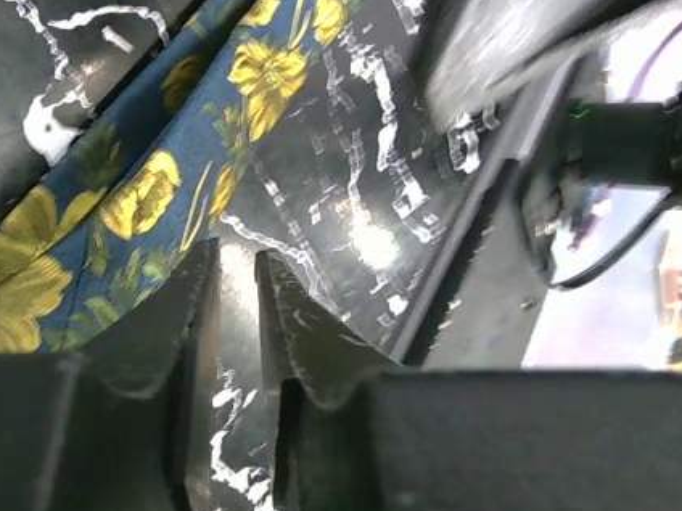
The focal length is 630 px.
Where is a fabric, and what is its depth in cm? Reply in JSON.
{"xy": [145, 182], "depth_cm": 15.6}
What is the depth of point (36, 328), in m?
0.139
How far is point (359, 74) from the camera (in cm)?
27.9
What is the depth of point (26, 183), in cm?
16.8
